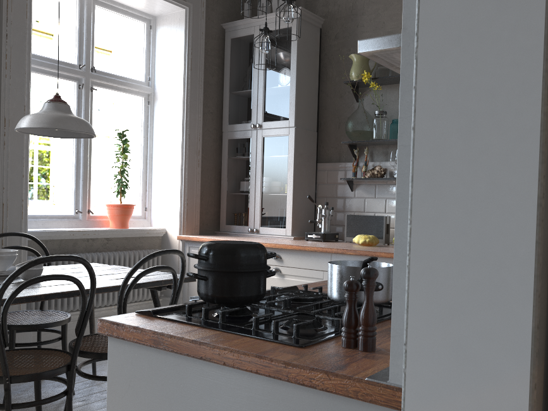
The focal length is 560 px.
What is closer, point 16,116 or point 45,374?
point 45,374

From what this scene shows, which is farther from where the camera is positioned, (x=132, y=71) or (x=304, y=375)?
(x=132, y=71)

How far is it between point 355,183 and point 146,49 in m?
2.18

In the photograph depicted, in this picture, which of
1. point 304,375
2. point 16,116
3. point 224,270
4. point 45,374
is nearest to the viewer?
point 304,375

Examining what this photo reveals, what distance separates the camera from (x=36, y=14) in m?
7.94

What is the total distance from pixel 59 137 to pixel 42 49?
573cm

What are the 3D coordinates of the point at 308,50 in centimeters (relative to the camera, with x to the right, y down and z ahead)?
(29, -131, 476)

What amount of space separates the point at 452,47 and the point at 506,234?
0.26 metres

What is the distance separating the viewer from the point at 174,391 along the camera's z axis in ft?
3.78

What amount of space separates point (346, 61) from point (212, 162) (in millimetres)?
1485

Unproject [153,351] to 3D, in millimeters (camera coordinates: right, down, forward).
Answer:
(-258, 311, 1195)

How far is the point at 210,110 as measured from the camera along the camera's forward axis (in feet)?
16.6

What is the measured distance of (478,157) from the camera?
0.74 meters

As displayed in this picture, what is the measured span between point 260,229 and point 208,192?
63cm

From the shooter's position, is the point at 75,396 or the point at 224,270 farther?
the point at 75,396

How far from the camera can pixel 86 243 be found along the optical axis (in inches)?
170

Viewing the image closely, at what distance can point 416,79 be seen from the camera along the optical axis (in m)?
0.79

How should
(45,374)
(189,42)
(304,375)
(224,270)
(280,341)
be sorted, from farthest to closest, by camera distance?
1. (189,42)
2. (45,374)
3. (224,270)
4. (280,341)
5. (304,375)

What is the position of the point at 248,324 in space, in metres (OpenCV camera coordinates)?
(-0.06, 0.27, 1.25)

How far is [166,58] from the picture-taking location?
4925mm

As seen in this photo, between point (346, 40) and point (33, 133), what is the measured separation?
2.84 m

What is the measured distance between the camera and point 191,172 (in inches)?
191

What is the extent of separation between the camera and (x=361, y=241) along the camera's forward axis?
406 centimetres
